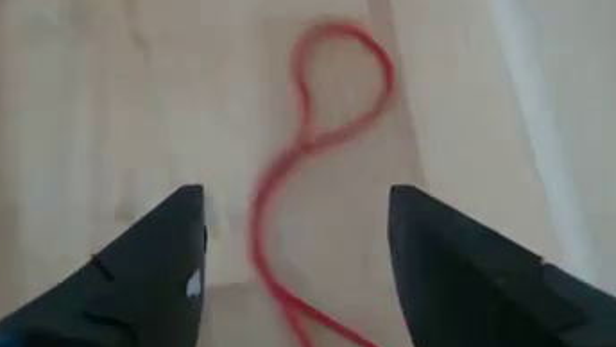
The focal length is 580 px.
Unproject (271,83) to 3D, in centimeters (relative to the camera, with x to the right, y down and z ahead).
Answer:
(-1.2, -2.8, 17.7)

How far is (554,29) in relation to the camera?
207 millimetres

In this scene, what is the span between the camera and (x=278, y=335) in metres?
0.159

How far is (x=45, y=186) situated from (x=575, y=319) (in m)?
0.134

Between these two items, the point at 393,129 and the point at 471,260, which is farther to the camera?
the point at 393,129

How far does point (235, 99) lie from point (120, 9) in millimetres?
46

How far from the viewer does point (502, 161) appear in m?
0.188

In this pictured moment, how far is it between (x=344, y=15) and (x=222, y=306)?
3.93 inches

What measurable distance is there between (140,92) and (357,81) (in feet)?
0.221

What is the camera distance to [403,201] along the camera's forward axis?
0.103m

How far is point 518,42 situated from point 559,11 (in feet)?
0.075

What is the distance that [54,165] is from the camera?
0.513ft

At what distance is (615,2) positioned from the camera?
0.710ft

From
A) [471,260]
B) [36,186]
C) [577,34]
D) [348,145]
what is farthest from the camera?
[577,34]

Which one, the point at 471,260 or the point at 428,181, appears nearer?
the point at 471,260

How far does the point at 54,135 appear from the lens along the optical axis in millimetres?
159

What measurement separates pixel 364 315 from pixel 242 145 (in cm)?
5.8

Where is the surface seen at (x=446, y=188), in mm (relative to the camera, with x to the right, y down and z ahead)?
(41, 4, 181)

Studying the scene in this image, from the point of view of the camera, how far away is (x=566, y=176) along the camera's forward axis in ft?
0.628

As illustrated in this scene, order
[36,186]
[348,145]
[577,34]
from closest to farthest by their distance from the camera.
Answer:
[36,186]
[348,145]
[577,34]

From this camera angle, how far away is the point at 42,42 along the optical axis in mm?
165

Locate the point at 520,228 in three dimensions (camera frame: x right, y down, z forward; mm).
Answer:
(63, 16, 183)

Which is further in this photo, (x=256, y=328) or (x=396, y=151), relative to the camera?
(x=396, y=151)
